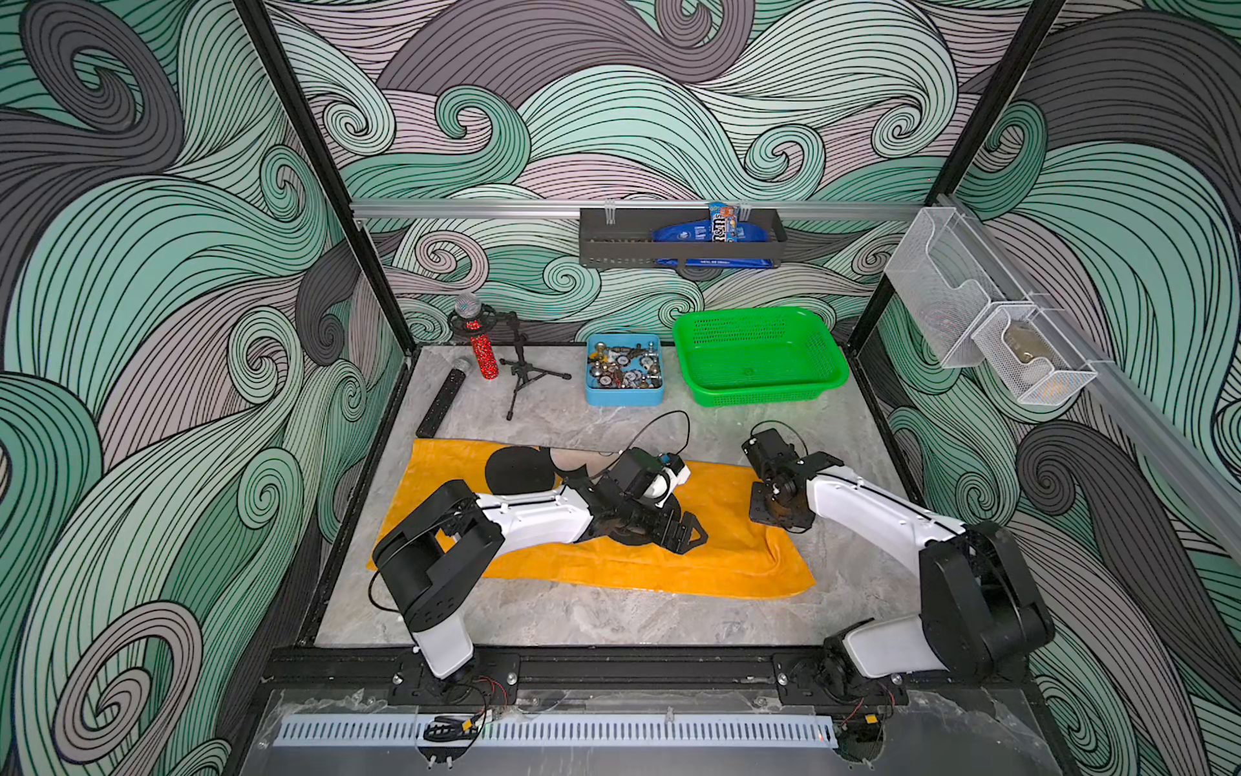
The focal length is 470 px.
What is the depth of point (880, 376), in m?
1.173
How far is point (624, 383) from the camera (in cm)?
113.7
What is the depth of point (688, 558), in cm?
86.3
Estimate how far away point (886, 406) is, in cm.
115.4
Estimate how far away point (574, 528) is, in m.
0.617
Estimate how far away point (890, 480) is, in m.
0.985
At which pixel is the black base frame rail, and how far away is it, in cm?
(797, 671), 73.6 cm
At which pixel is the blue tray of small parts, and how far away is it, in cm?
(626, 370), 117.4 cm
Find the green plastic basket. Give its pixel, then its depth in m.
(786, 356), 1.205 m
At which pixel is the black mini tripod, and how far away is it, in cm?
(523, 372), 109.3 cm
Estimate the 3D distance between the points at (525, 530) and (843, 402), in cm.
88.3
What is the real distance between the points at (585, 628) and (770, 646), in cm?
31.3
